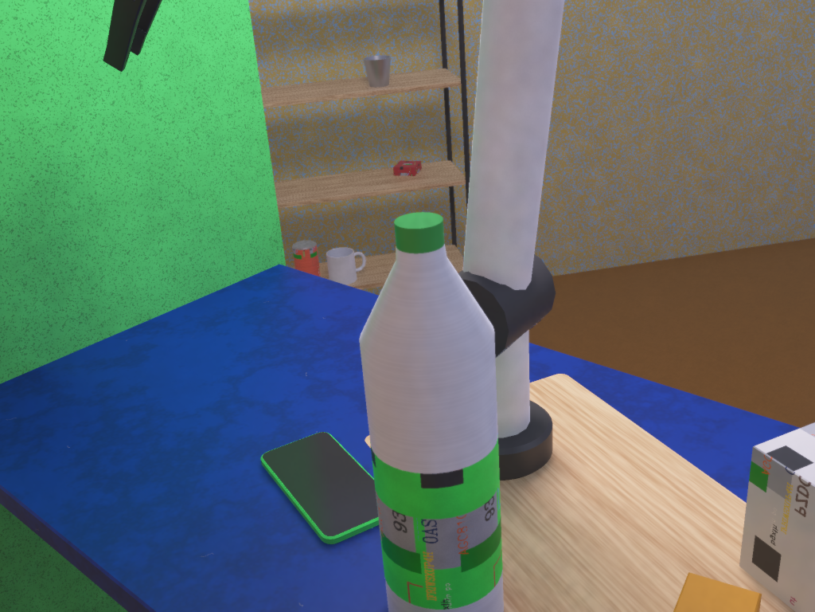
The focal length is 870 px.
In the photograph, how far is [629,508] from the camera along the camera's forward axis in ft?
2.458

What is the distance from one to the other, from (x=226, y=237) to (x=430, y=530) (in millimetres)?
761

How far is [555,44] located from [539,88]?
0.113ft

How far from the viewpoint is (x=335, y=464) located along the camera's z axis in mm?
826

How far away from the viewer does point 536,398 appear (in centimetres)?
92.3

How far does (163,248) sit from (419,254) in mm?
728

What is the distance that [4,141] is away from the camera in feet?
3.210

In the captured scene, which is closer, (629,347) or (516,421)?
(516,421)

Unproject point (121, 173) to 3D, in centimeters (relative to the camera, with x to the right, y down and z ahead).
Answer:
(-36.1, -16.7, 109.5)

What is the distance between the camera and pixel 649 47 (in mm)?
2988

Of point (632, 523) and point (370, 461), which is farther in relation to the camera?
point (370, 461)

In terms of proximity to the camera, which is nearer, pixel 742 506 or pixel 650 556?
pixel 650 556

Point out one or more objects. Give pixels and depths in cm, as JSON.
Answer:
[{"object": "bottle", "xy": [434, 430], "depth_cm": 54.3}]

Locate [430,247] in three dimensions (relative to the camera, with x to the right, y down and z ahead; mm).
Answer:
(14, -35, 523)

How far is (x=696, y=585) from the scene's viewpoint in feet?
1.964

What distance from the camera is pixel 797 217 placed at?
3.377 meters

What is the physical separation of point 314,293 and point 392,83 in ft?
4.489

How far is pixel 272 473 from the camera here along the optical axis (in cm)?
82.3
